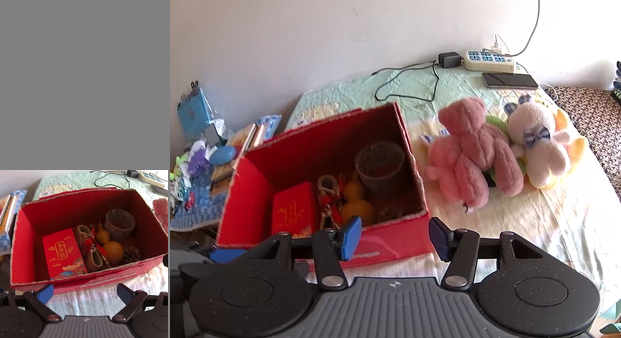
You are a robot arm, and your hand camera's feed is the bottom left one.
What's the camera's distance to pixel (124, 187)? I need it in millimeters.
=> 439 mm
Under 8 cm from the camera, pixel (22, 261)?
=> no
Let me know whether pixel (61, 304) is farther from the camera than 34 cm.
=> no
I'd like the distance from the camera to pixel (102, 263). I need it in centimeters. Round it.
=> 24 cm
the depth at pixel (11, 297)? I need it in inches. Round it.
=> 3 in
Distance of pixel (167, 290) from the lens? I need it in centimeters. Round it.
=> 24 cm
